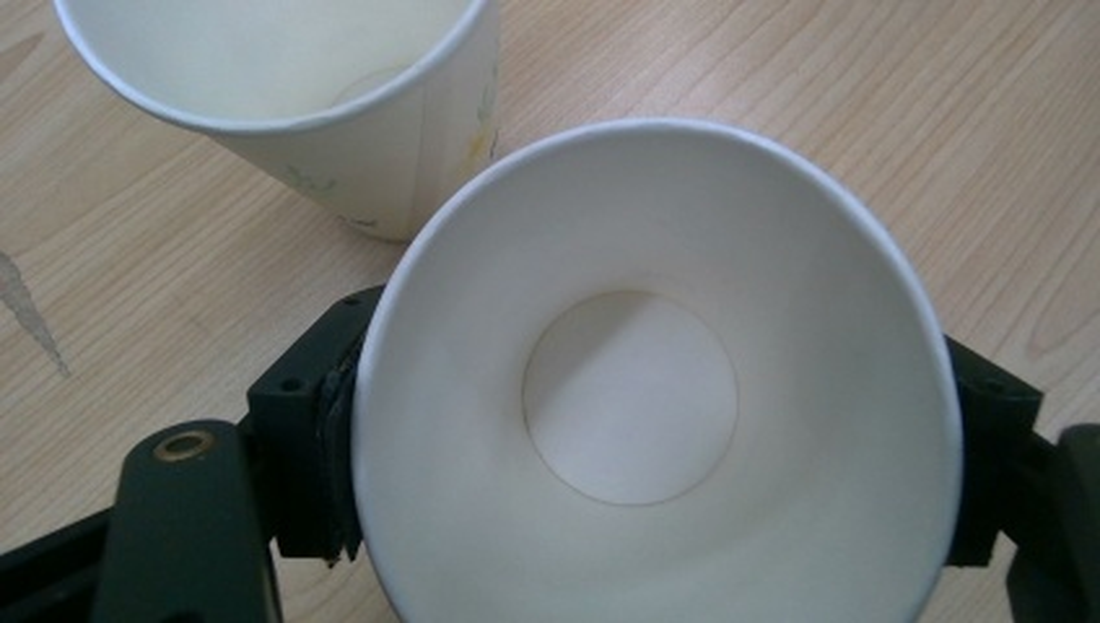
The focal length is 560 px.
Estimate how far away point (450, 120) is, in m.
0.100
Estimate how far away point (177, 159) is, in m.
0.164
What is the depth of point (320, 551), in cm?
7.2
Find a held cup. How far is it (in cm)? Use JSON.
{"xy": [655, 390], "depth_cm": 12.1}
